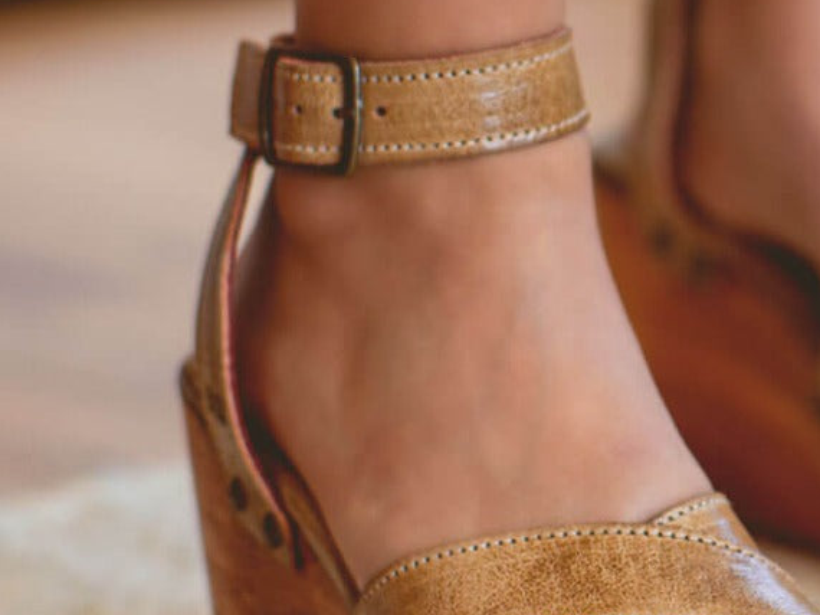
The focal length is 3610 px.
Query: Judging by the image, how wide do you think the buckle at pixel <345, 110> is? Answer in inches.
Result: 1.0 inches
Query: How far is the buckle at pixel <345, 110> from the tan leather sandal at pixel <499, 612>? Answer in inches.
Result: 4.6 inches
